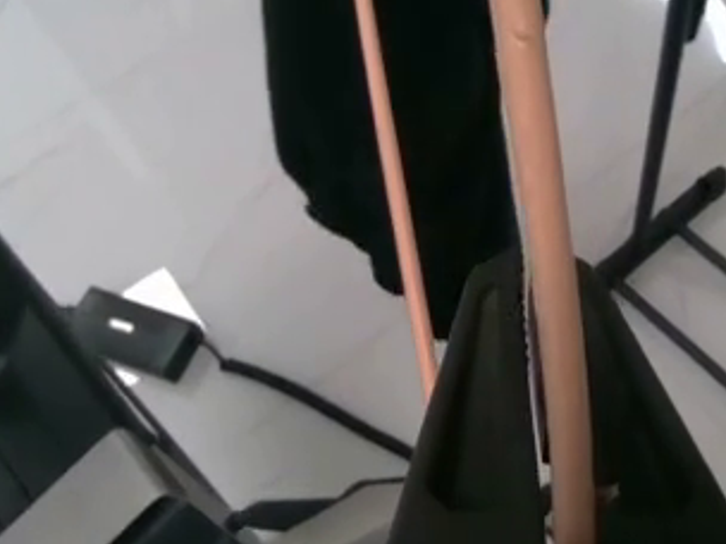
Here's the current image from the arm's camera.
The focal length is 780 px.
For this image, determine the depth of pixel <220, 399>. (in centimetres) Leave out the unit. 121.1
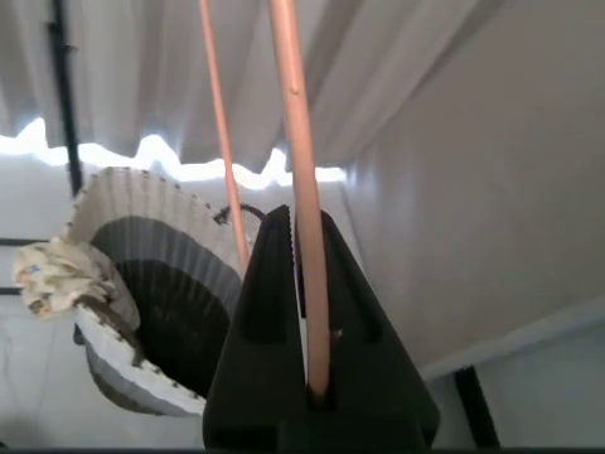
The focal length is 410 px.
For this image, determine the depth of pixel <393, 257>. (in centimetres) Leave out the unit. 132.8
